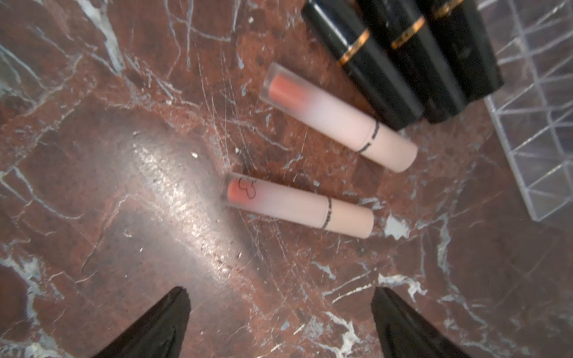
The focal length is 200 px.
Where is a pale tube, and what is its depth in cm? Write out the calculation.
Location: (247, 193)
Edges: (222, 187), (373, 225)
Size in pixels = √((373 - 222)² + (225 - 187)²) = 156 px
Real size ≈ 9.1 cm
Distance from the camera = focal length · real size / size in pixels = 200 · 9.1 / 156 = 11.7 cm
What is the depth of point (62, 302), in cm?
14.0
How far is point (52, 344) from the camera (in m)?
0.147
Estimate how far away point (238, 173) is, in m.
0.127
